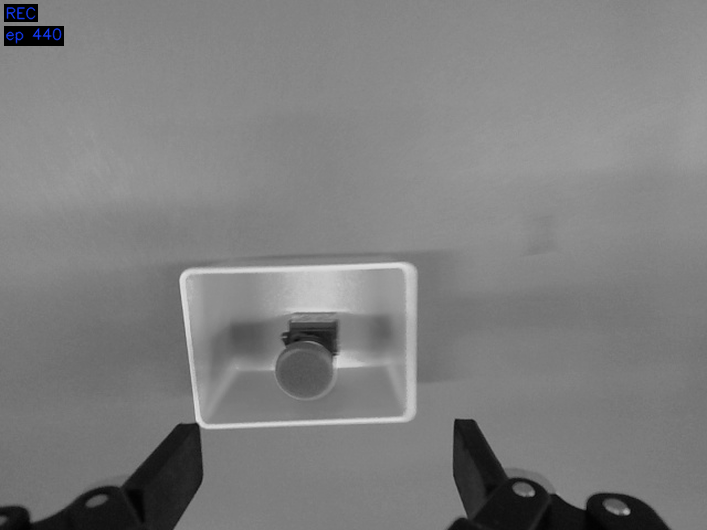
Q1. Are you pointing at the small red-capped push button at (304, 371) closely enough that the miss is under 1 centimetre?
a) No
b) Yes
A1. a

